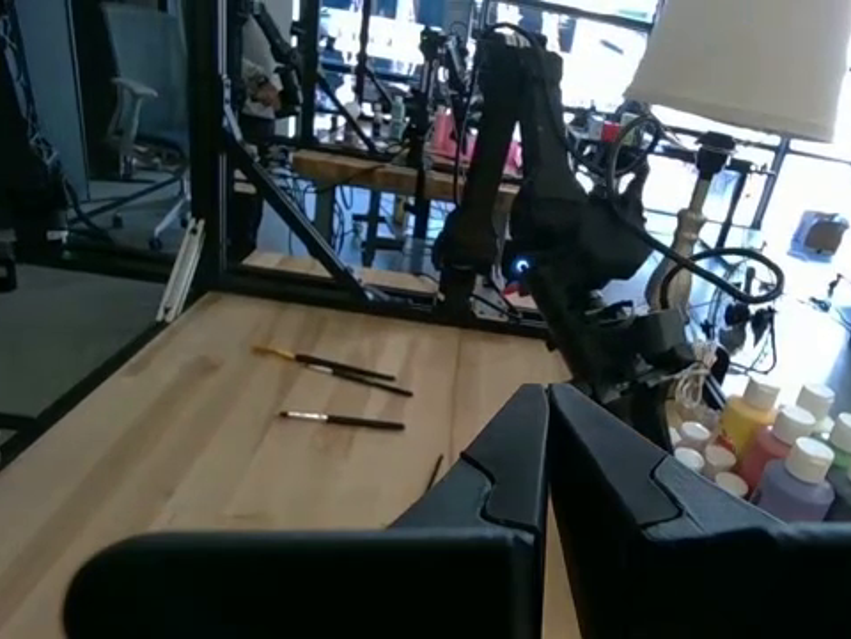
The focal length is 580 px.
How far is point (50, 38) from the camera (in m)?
2.76
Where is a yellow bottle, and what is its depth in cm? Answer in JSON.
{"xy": [750, 407], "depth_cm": 50.7}
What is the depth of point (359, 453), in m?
0.57
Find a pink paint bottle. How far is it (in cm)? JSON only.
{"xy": [795, 425], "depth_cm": 45.5}
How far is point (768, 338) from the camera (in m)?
3.01
